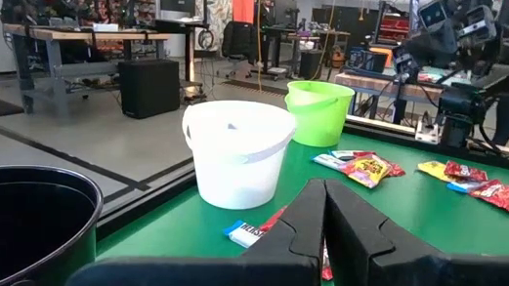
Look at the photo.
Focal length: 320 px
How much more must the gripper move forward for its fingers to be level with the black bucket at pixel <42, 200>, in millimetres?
About 118 millimetres, forward only.
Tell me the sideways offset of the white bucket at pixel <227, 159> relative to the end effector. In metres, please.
0.096 metres to the left, approximately.
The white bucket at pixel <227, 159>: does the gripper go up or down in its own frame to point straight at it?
You'd move down.
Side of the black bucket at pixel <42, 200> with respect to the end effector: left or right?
That's left.
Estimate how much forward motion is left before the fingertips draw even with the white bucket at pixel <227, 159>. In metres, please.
About 0.254 metres.
